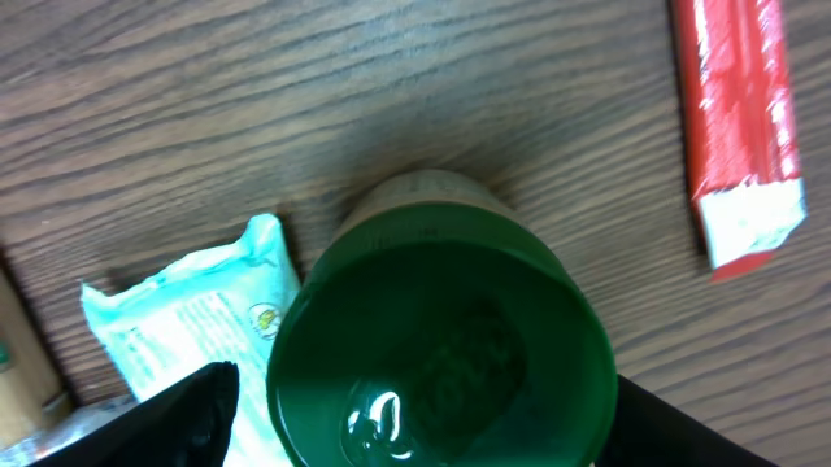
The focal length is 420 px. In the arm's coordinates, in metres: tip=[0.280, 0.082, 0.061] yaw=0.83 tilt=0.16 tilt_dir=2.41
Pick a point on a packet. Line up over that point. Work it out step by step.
Packet: pixel (743, 153)
Where the gripper would land: (410, 386)
Error right in the image ≈ 0.108 m
Error up in the image ≈ 0.048 m
Image right, in the arm's axes = (cos(yaw), sin(yaw)) = (cos(0.83), sin(0.83)) = (0.675, 0.738)
Image up, in the arm's axes = (-sin(yaw), cos(yaw)) = (-0.738, 0.675)
Move = error right × image right + error up × image up = 0.108 × (0.675, 0.738) + 0.048 × (-0.738, 0.675) = (0.037, 0.112) m
Target = tip + move = (0.280, 0.082) + (0.037, 0.112) = (0.317, 0.194) m
Length of the move = √(0.037² + 0.112²) = 0.118 m
Lined up before moving (within 0.02 m)? 0.118 ≥ 0.02, so no
